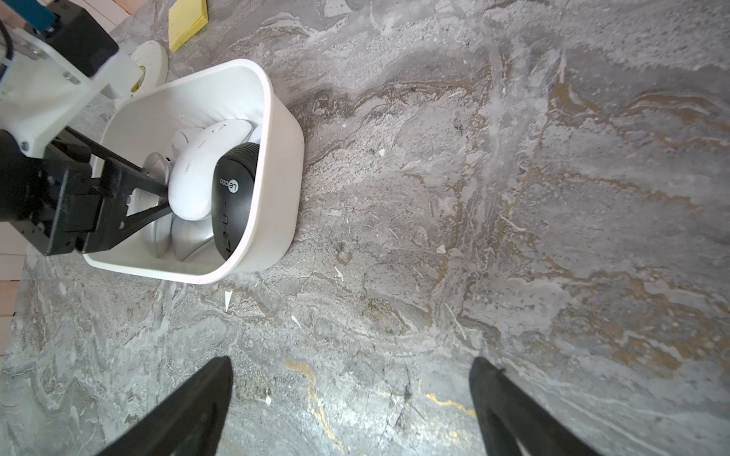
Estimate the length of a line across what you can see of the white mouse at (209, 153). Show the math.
Actual span ≈ 10.0 cm
Edges: (179, 216), (226, 120)
Span in the image = √((226 - 179)² + (216 - 120)²) = 107 px
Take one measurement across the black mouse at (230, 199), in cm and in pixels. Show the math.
Actual span ≈ 8.8 cm
Edges: (222, 256), (238, 145)
Span in the image = √((238 - 222)² + (256 - 145)²) = 112 px
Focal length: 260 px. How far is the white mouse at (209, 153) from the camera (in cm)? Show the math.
Distance = focal length × actual span / span in the image = 260 × 10.0 / 107 = 24.3 cm
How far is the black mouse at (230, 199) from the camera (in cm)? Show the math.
Distance = focal length × actual span / span in the image = 260 × 8.8 / 112 = 20.4 cm
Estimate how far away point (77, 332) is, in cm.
35.9
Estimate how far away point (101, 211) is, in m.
0.19
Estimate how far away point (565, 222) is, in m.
0.15
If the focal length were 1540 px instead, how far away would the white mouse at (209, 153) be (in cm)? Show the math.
Distance = focal length × actual span / span in the image = 1540 × 10.0 / 107 = 143.9 cm
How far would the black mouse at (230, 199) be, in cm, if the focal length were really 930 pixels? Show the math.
Distance = focal length × actual span / span in the image = 930 × 8.8 / 112 = 73.1 cm
